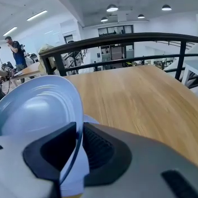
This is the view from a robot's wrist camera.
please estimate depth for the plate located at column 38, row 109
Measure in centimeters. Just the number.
14.9

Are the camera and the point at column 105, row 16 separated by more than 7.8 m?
no

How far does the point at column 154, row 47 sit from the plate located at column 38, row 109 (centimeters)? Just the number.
751.5

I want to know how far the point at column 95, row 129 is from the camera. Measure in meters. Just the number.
0.092

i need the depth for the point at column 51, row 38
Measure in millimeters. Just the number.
3422

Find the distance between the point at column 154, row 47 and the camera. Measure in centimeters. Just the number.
510.7

